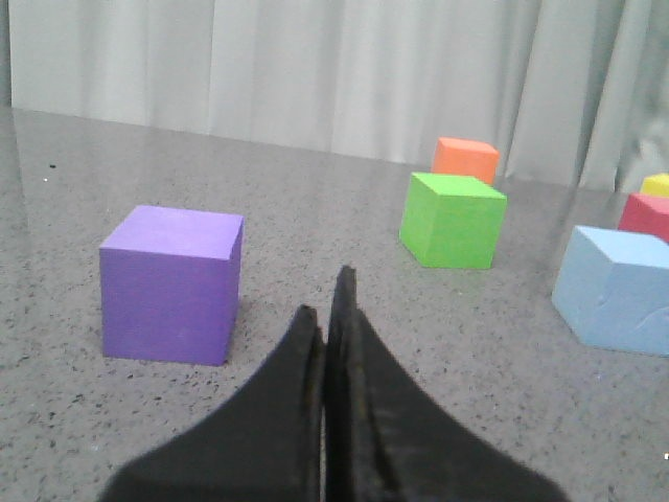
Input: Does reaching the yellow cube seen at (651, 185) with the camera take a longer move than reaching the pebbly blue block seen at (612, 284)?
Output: yes
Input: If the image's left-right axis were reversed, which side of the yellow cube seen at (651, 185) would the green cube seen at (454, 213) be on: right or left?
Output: right
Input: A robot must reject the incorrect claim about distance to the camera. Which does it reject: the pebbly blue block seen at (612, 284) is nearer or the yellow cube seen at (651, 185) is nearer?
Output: the yellow cube is nearer
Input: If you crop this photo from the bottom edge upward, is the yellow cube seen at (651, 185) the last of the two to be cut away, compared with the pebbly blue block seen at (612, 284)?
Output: yes
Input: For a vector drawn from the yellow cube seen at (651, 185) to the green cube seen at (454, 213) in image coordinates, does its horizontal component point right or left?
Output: left
